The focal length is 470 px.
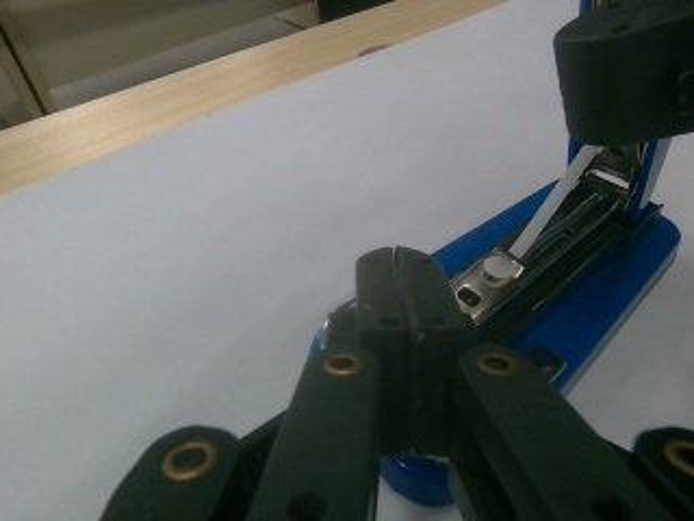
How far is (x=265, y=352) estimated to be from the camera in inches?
5.53

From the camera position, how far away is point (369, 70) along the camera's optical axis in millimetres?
269

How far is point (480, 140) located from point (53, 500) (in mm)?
205

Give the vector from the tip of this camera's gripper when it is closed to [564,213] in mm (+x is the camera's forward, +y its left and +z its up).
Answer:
(26, -55, 21)

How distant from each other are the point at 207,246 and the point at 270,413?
0.071m

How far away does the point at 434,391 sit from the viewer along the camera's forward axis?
0.076 meters

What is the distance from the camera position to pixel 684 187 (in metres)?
0.194

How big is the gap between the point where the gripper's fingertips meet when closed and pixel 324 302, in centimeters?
4.4

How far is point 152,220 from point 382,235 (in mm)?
88

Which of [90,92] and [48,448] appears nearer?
[48,448]

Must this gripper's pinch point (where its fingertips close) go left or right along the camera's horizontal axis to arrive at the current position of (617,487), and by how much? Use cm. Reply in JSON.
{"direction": "right", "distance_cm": 1.8}

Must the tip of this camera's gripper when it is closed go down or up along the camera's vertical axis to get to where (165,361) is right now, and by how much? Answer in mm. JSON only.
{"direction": "down", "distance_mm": 22}

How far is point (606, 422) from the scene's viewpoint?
0.411 feet

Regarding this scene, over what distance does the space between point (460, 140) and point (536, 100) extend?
0.059 meters

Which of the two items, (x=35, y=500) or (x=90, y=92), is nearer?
(x=35, y=500)

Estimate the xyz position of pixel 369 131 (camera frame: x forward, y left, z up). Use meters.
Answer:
(0.225, -0.011, 0.062)

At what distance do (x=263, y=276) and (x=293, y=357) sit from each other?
34 mm

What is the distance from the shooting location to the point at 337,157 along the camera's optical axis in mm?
210

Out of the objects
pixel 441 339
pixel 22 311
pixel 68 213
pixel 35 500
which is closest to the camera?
pixel 441 339

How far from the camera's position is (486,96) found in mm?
248

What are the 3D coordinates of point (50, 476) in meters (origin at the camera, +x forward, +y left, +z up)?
(0.116, 0.074, -0.054)

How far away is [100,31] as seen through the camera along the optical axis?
1.165 meters

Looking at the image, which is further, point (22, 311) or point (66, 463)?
point (22, 311)

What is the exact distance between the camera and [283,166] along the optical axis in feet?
0.674

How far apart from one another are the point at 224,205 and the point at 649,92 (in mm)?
146

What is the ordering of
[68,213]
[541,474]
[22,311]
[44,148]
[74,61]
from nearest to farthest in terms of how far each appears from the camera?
[541,474] < [22,311] < [68,213] < [44,148] < [74,61]

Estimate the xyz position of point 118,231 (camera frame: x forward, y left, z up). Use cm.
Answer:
(17.7, 8.6, 1.1)
